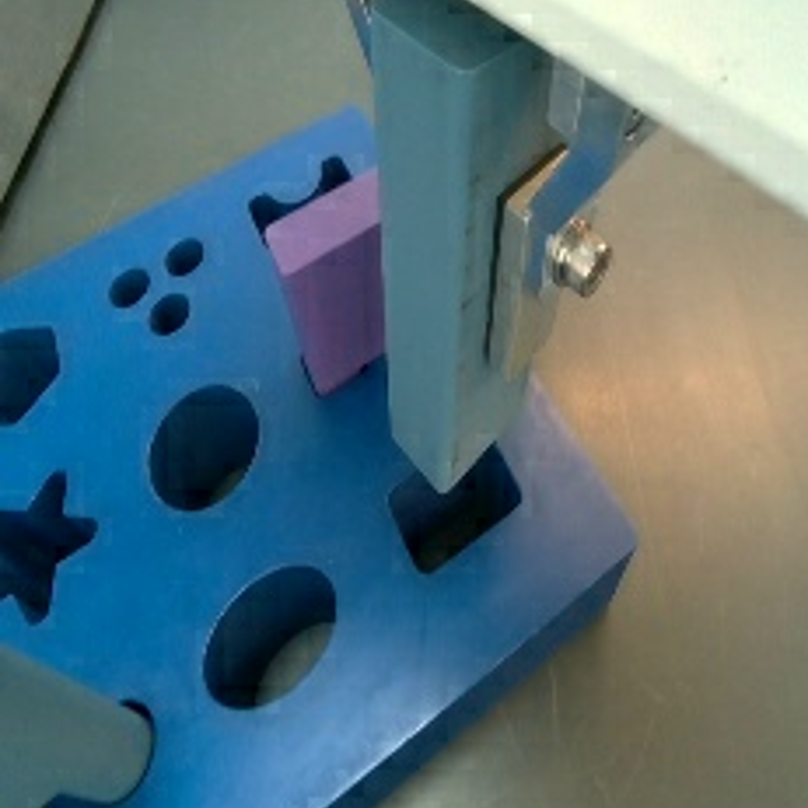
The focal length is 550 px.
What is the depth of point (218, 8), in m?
0.445
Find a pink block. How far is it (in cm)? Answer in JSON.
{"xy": [327, 253], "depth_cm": 18.0}
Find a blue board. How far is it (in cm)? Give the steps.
Position in the image: (155, 365)
Endpoints: (63, 261), (399, 777)
Size in the image = √((399 − 63)² + (777 − 261)²) = 616 px
Real size ≈ 23.2 cm
Distance = focal length × real size / size in the image = 550 × 23.2 / 616 = 20.7 cm
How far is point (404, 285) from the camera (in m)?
0.140
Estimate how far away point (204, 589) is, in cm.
18.7
